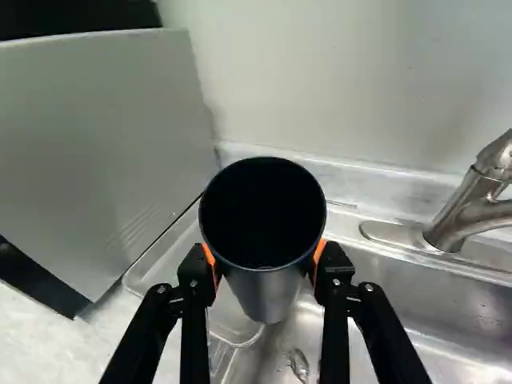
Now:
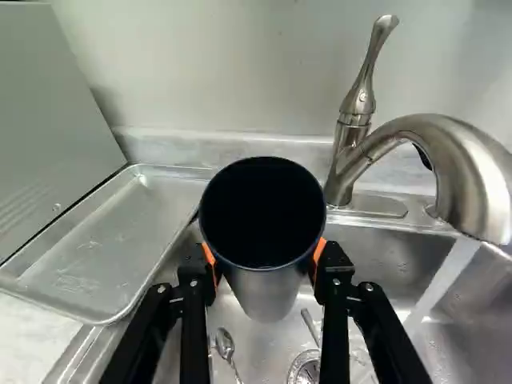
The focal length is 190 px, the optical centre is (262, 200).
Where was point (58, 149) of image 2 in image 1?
[181, 164]
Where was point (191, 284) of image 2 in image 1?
on the gripper
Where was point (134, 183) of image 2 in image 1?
hidden
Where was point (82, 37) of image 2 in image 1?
[202, 58]
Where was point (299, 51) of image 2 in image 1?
[427, 87]
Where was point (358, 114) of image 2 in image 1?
[502, 168]
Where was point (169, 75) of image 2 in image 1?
[277, 99]
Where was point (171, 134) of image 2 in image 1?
[265, 152]
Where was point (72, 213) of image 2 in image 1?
[182, 220]
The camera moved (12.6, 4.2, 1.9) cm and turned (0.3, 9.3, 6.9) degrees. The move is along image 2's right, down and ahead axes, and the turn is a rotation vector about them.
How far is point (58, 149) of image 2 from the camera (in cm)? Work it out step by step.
In image 1: (181, 164)
Lens distortion: too large to triangulate
Estimated depth ≈ 30.7 cm
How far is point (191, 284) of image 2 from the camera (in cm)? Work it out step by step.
In image 1: it moves with the camera, so can't triangulate
Estimated depth ≈ 11.8 cm
